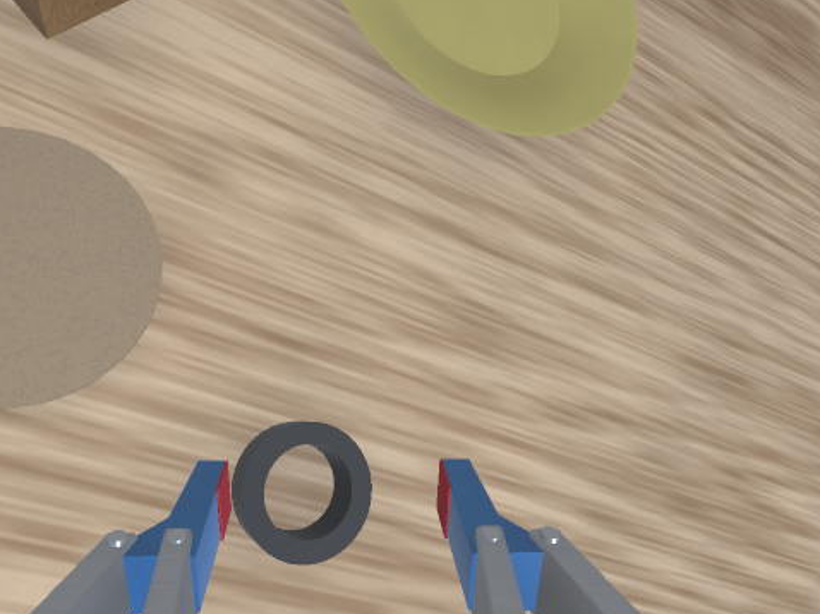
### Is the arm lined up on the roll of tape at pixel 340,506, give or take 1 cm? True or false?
False

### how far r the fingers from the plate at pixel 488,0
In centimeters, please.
25.9

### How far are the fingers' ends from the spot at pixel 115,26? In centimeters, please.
19.4

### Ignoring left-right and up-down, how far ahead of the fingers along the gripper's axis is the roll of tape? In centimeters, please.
1.7

